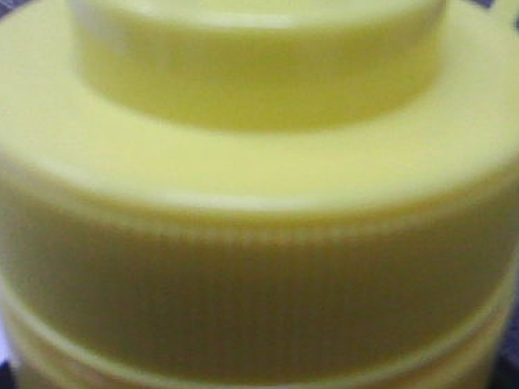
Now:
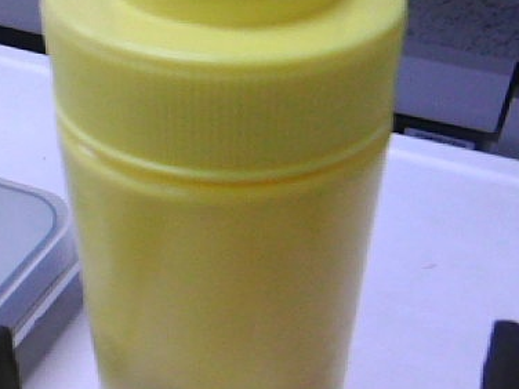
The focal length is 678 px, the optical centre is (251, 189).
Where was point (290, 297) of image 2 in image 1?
out of view
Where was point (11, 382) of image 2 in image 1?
on the gripper
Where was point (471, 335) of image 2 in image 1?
out of view
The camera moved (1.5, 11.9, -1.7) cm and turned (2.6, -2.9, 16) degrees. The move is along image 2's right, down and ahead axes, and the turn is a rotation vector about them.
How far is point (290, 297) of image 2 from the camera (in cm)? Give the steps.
Match in image 1: out of view, so can't triangulate
Estimated depth ≈ 12.1 cm
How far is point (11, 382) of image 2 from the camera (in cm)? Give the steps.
Match in image 1: it moves with the camera, so can't triangulate
Estimated depth ≈ 11.0 cm
